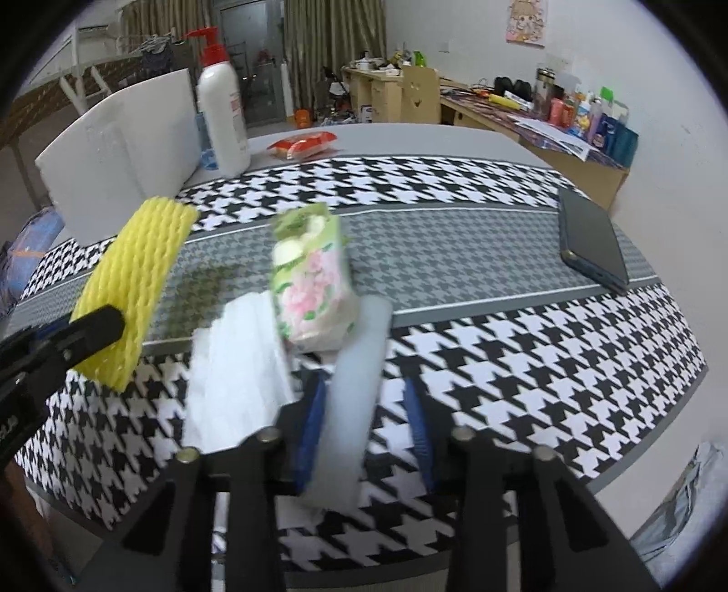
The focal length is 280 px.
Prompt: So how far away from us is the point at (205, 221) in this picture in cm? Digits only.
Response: 22.3

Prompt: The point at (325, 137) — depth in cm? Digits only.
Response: 28.9

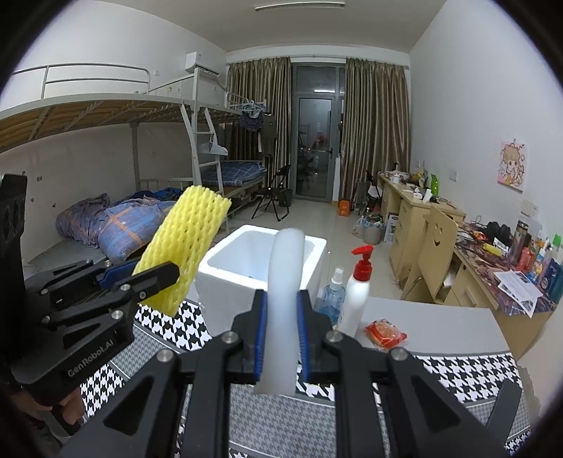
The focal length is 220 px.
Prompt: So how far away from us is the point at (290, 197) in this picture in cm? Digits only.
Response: 356.5

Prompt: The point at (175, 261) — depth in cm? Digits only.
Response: 15.0

